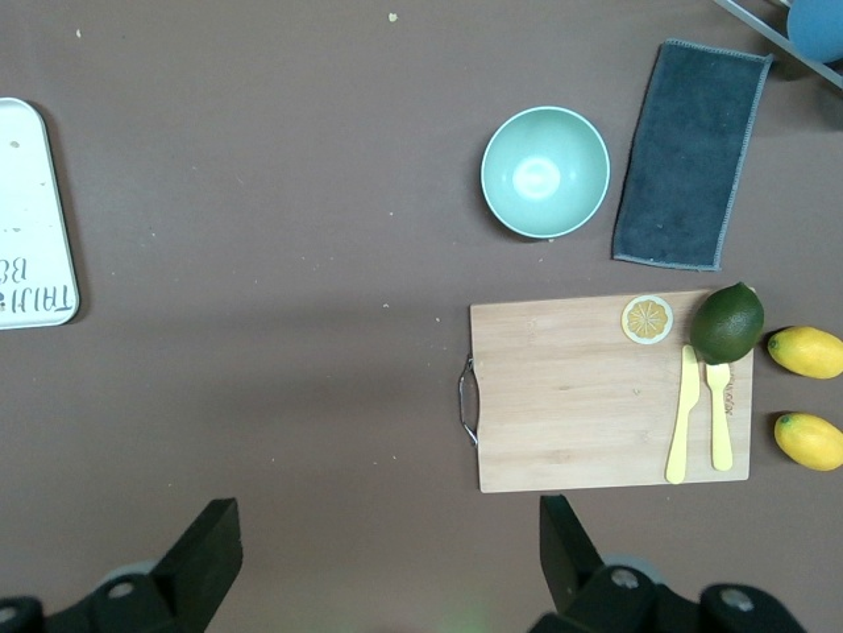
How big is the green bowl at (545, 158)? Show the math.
Actual span ≈ 13.5 cm
Edges: (499, 218), (592, 125)
Span in pixels = sqrt((592 - 499)^2 + (218 - 125)^2) = 132 px
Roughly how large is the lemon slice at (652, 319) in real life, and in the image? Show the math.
Actual span ≈ 5.8 cm
Edges: (622, 319), (672, 319)
Span in pixels = 672 - 622 = 50 px
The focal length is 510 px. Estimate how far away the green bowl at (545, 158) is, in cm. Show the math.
Distance from the camera = focal length * actual span / span in pixels = 510 * 13.5 / 132 = 52.2 cm
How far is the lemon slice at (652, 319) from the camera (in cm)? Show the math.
Distance from the camera = focal length * actual span / span in pixels = 510 * 5.8 / 50 = 59.2 cm
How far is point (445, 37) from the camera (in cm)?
56.2
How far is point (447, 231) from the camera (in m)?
0.597
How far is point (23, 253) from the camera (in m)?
0.619
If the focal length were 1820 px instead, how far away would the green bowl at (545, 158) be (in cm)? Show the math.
Distance from the camera = focal length * actual span / span in pixels = 1820 * 13.5 / 132 = 186.1 cm
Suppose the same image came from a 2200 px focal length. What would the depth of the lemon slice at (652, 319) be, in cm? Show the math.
Distance from the camera = focal length * actual span / span in pixels = 2200 * 5.8 / 50 = 255.2 cm
